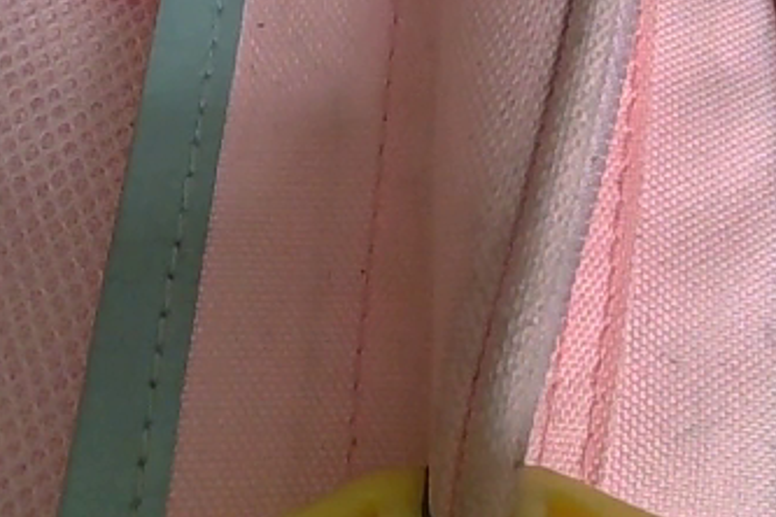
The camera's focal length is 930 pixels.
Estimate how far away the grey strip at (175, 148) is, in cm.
10.8
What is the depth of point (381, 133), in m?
0.110
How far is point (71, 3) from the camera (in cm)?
11.7
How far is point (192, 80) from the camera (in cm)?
11.2
